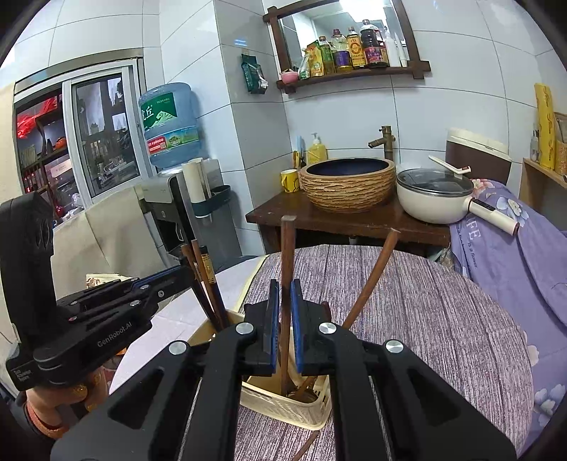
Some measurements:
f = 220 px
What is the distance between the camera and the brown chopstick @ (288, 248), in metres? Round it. about 0.12 m
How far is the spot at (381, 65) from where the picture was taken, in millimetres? about 639 mm
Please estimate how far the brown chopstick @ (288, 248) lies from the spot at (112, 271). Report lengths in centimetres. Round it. about 115 cm
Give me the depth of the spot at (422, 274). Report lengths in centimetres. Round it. about 40 cm
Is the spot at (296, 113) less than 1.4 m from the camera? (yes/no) yes
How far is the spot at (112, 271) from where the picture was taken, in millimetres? about 837 mm
